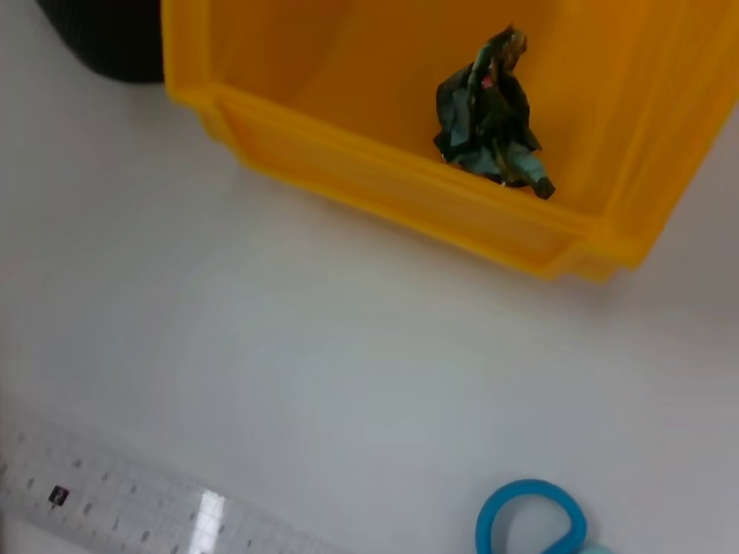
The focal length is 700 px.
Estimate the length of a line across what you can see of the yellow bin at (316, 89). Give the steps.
Real size ≈ 13.9 cm
Opposite edges: (218, 139), (711, 139)
Apparent size = 711 − 218 = 493 px
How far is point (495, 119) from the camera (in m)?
0.225
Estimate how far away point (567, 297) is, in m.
0.240
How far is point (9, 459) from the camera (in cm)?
22.6
